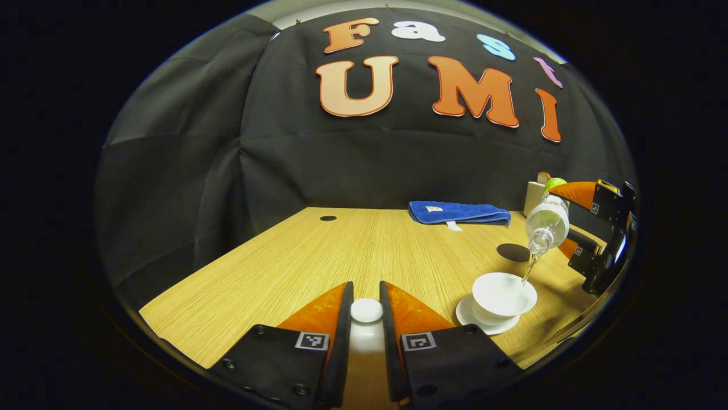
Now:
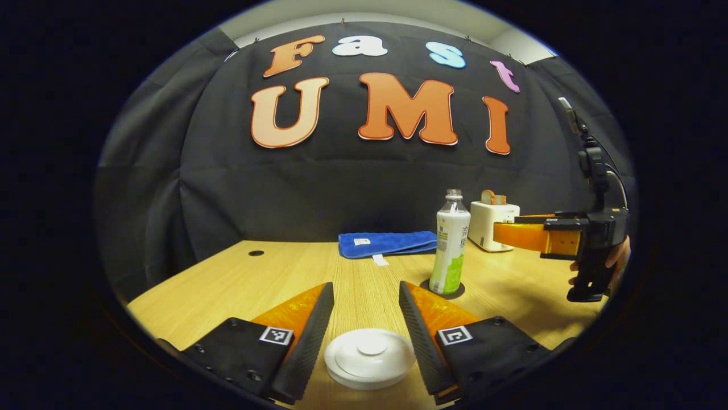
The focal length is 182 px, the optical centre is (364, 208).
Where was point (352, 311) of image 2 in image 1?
[450, 269]
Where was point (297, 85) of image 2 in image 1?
[365, 61]
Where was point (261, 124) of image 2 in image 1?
[331, 95]
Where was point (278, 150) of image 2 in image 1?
[352, 119]
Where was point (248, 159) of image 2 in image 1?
[318, 127]
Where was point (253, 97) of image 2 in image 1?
[318, 70]
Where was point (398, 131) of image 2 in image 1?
[468, 110]
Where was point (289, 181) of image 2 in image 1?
[365, 149]
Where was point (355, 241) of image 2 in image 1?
[427, 208]
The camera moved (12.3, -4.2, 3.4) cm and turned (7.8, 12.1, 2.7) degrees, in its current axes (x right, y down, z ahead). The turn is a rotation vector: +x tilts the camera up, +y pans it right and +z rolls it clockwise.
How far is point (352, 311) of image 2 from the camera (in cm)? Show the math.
In image 1: (450, 269)
Lens distortion: too large to triangulate
Depth by eye ~ 27.0 cm
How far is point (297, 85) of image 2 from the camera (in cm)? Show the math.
In image 1: (365, 61)
Lens distortion: too large to triangulate
Depth by eye ~ 49.4 cm
